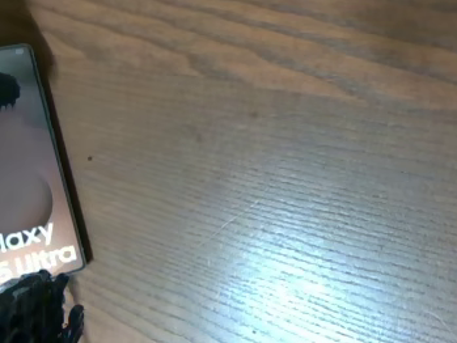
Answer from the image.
**The gripper needs to line up with the phone; what side-to-side move does that take?
[1] right 17.5 cm [2] left 17.5 cm**
2

**How deep is the phone relative to the fingertips, in the gripper's pointing direction?
[1] 17.3 cm [2] 8.1 cm**
1

